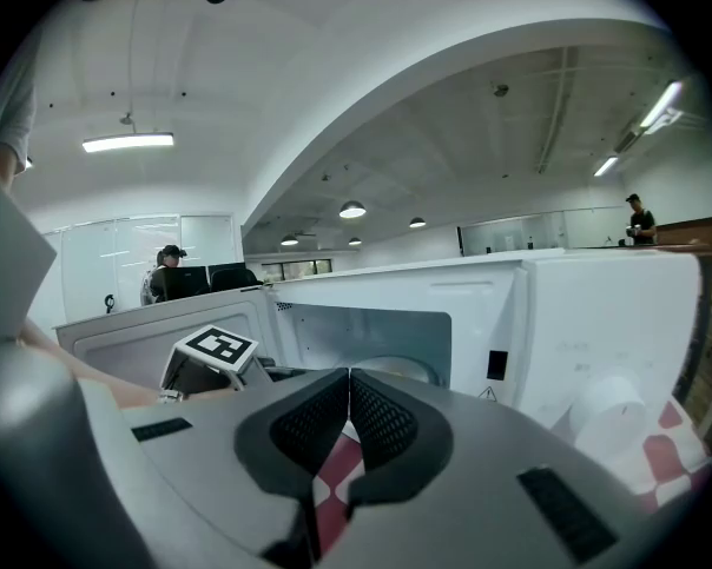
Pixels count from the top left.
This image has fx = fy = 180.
is the point at (345, 144) behind the point at (459, 161) depth-wise
No
Find the depth of the point at (391, 271). [m] Reply in plain English.
Roughly 0.14 m.
Could you check if the point at (357, 203) is closer to the camera than 2 m?
No
Please report the distance between the lens and the point at (336, 159). [m] Reply in plain English.
Close to 3.13 m.
If I'm looking through this camera, how far away is the point at (383, 173) (m)? Reply in plain English.
Looks like 3.92 m.
